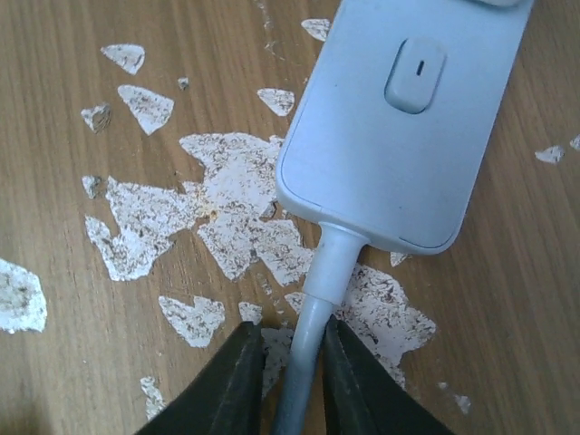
How far away does the spot at pixel (134, 265) sit from the point where this was shot (centimeters)? 9.8cm
i need the depth for the spot at pixel (70, 186)
(Unit: centimeters) 9.9cm
In terms of distance to the camera, which is greater: the spot at pixel (235, 311) or the spot at pixel (374, 372)? the spot at pixel (235, 311)
